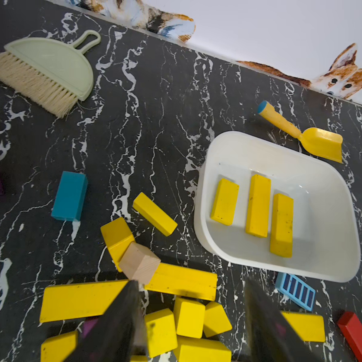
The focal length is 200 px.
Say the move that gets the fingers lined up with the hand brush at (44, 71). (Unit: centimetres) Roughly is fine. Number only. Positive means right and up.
[-21, 8]

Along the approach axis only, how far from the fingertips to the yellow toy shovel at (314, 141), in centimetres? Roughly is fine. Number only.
33

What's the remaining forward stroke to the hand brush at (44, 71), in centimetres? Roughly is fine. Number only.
25

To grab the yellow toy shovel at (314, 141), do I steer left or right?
right

